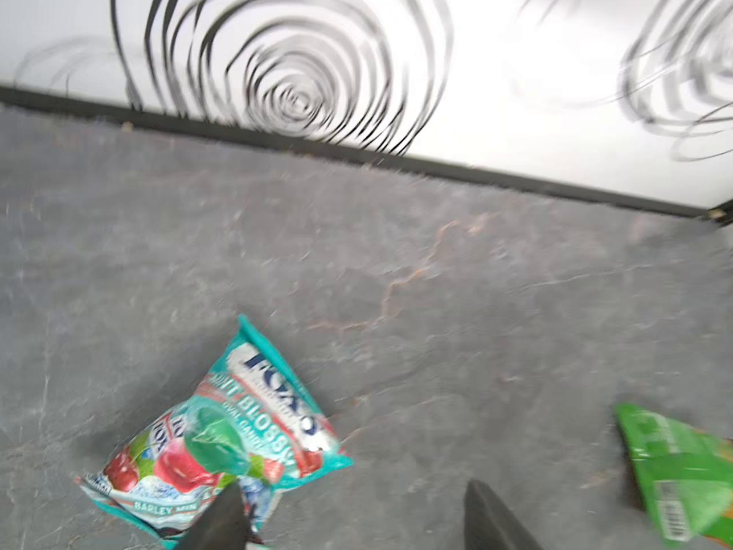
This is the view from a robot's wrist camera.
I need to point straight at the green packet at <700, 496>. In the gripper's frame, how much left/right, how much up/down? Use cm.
32.6 right, 24.8 down
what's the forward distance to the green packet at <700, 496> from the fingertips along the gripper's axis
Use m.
0.174
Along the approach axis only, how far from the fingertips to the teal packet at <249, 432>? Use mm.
115
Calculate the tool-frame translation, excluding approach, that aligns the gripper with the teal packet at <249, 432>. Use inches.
2.7 left, 4.1 down
